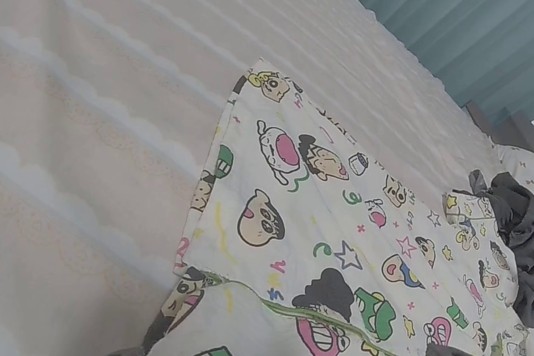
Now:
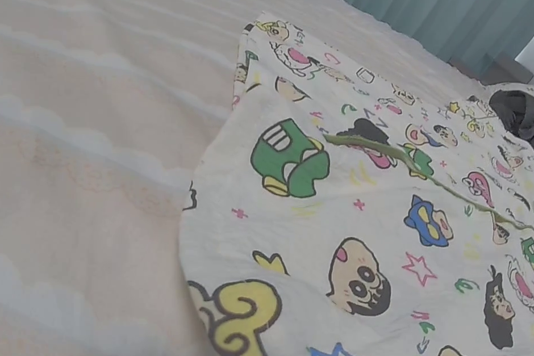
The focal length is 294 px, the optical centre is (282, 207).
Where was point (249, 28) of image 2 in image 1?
[240, 86]
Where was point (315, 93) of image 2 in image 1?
[290, 219]
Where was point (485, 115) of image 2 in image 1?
[481, 215]
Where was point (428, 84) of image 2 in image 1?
[434, 157]
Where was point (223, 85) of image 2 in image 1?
[173, 219]
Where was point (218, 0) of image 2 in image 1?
[224, 24]
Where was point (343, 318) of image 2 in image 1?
out of view
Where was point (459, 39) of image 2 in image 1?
[483, 86]
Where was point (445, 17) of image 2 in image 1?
[475, 61]
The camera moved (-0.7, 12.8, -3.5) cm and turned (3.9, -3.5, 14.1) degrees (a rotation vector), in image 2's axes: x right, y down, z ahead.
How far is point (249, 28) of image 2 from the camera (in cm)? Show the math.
Same point in image 1: (240, 86)
Lens distortion: too large to triangulate
Estimated depth ≈ 31.6 cm
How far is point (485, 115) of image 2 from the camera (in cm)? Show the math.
Same point in image 1: (481, 215)
Lens distortion: too large to triangulate
Estimated depth ≈ 48.5 cm
